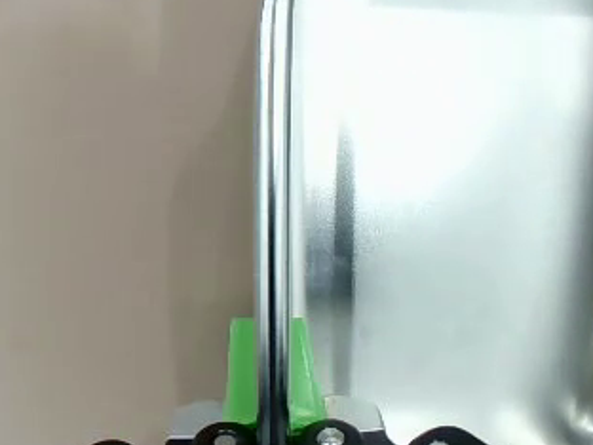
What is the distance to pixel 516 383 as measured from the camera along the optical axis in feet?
0.59

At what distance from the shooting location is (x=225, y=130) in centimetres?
14.8

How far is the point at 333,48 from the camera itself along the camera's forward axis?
143 millimetres

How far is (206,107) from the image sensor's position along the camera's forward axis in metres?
0.15

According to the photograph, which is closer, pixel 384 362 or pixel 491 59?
pixel 491 59

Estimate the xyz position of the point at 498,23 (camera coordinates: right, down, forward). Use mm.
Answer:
(46, -44, 146)

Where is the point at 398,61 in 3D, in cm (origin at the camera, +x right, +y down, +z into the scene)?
(2.2, -3.5, 14.6)

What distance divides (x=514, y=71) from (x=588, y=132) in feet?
0.09

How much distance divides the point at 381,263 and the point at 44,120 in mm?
83

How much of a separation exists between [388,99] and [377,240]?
0.03 metres

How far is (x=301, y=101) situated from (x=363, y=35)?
0.064 feet

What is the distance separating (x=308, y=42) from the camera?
14.2 centimetres

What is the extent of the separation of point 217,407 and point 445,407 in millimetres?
79

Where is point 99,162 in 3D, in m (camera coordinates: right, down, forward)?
(-0.043, -0.013, 0.145)

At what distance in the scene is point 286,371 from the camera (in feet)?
0.41

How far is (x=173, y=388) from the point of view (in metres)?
0.17

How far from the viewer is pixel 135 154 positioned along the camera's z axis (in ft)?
0.48

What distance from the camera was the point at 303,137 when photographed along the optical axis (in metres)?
0.15

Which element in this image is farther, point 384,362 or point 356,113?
point 384,362

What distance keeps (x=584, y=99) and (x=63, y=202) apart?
12.4 cm
